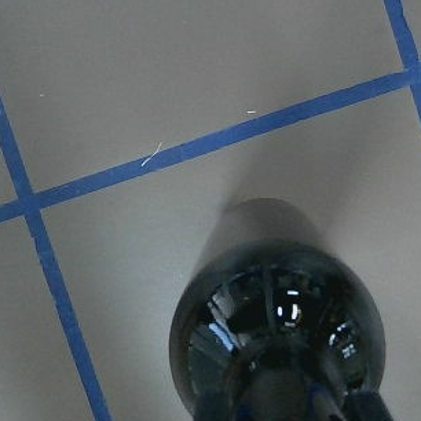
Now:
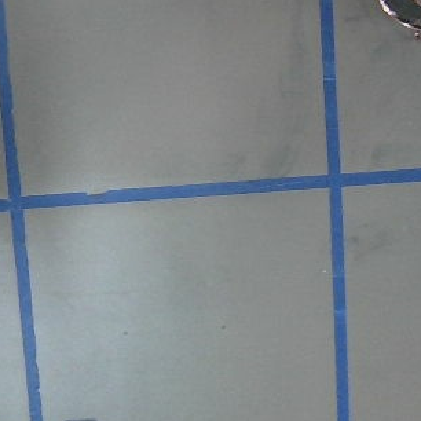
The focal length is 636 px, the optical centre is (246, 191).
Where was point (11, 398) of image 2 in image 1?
out of view
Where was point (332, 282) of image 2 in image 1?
out of view
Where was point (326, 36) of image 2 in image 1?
out of view
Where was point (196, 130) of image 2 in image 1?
out of view
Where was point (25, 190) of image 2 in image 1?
out of view
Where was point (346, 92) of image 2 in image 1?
out of view
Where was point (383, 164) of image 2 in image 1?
out of view
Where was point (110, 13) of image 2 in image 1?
out of view
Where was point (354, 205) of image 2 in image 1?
out of view
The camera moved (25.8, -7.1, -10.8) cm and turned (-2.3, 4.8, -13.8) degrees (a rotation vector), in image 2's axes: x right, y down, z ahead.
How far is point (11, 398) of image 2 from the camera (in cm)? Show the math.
Match in image 1: out of view, so can't triangulate
Depth ~ 50.1 cm
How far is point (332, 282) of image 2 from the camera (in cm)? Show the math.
Match in image 1: out of view, so can't triangulate
Depth ~ 49.3 cm
